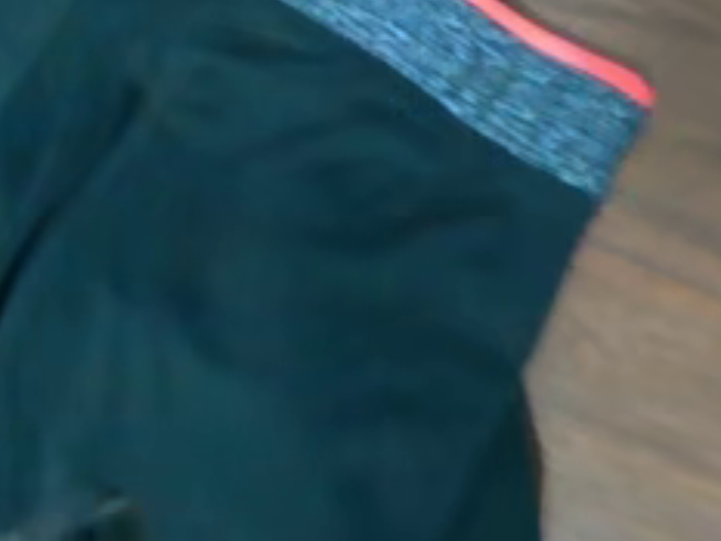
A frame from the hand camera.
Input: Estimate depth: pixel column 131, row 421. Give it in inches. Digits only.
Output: 12.8
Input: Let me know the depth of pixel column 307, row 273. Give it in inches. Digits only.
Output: 12.8
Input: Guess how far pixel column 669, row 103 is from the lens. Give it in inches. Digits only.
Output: 13.2
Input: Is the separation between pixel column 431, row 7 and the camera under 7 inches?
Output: no
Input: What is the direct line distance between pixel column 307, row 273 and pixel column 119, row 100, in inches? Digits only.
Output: 3.4
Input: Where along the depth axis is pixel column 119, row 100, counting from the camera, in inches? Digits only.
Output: 13.7
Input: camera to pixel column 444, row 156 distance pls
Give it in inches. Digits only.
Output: 13.1
